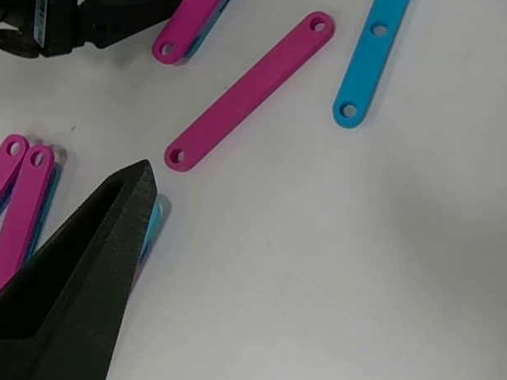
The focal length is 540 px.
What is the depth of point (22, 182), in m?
0.329
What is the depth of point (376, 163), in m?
0.297
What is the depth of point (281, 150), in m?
0.310
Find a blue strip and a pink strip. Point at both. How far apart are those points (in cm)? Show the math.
Blue strip: at (354, 97), depth ≈ 29.9 cm
Pink strip: at (310, 35), depth ≈ 31.2 cm
Offset in the image plane ≈ 4.6 cm
Depth offset = 31.2 - 29.9 = 1.3 cm
Total distance = √(offset in the image plane² + depth offset²) = √(4.6² + 1.3²) = 4.8 cm
